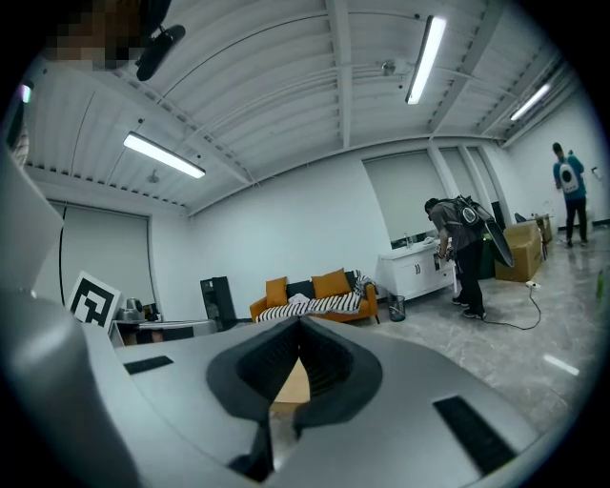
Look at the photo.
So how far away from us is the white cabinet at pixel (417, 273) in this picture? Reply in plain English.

I'd say 5.2 ft.

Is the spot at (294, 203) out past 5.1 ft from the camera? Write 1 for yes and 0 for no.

1

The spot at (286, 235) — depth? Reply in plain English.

Around 8.2 ft.

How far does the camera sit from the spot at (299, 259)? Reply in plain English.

Roughly 7.9 ft.

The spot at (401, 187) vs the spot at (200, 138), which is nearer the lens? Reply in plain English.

The spot at (200, 138) is the nearer one.

